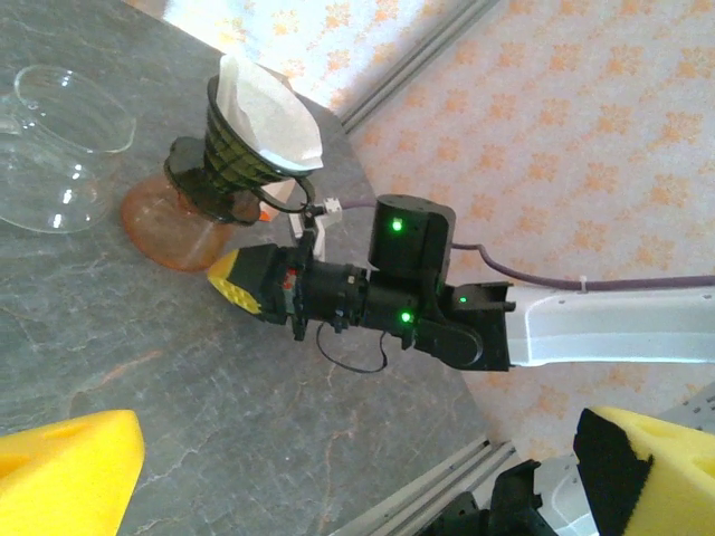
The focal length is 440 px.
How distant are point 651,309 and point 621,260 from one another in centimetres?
42.5

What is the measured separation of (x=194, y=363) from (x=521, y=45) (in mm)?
773

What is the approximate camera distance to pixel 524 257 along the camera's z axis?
30.24 inches

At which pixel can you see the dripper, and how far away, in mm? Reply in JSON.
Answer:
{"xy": [229, 156], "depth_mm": 334}

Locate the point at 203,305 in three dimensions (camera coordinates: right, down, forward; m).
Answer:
(-0.144, 0.035, 0.428)

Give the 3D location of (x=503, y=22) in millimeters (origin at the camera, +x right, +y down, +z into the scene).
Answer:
(281, -458, 810)

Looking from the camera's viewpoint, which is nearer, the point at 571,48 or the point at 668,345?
the point at 668,345

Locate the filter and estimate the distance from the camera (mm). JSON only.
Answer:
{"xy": [269, 106], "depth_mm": 338}

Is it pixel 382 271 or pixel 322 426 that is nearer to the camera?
pixel 382 271

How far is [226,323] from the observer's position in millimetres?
436

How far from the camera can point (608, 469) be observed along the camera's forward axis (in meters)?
0.082

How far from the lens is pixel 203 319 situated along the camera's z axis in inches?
16.49

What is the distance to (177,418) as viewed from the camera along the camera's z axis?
349mm

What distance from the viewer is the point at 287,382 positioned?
455mm

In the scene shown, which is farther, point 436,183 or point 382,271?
point 436,183

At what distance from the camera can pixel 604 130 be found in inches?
27.62

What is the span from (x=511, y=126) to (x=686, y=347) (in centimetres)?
58.2

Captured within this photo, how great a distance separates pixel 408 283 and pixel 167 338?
0.711ft

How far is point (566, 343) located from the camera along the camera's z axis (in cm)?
34.0
